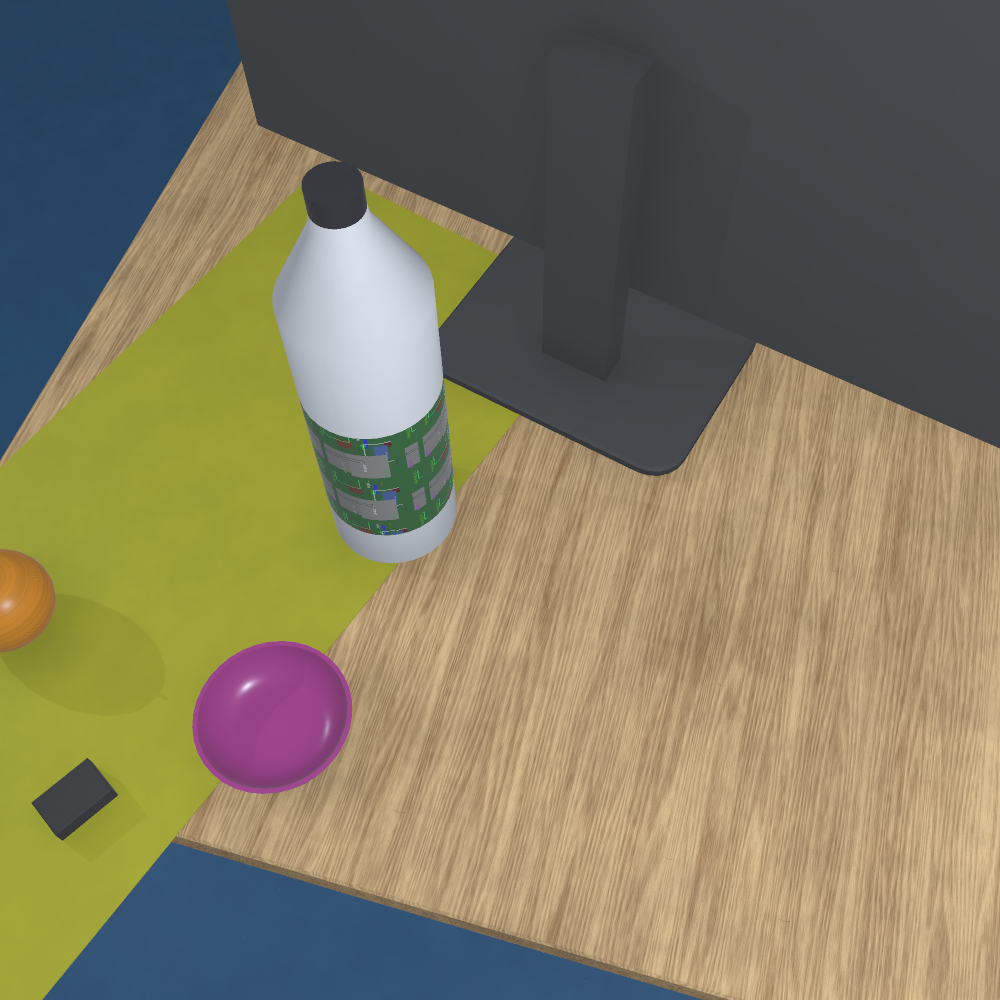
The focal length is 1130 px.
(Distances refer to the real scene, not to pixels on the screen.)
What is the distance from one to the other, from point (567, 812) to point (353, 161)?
503 millimetres

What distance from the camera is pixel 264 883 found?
1571 mm

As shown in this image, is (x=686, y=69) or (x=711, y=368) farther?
(x=711, y=368)

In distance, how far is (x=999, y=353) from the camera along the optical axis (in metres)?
0.664

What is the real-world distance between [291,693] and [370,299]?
0.288 meters

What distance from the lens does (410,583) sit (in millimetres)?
783

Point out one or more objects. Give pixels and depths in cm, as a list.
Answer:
- bottle (368, 371): 60.4 cm
- block (74, 799): 69.4 cm

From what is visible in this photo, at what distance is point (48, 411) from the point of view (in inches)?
34.03

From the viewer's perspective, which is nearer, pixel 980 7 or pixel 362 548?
pixel 980 7

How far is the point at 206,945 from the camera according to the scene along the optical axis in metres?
1.531

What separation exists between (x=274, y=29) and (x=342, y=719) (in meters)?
0.479

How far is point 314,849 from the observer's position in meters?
0.691

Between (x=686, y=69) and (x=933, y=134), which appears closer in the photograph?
(x=933, y=134)

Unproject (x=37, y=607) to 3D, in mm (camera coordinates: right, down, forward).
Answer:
(-299, 70, 731)

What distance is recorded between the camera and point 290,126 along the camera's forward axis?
870mm

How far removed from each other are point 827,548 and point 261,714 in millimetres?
402

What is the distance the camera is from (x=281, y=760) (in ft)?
2.345

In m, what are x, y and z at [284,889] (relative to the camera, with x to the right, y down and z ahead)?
(-0.299, 0.540, 1.567)
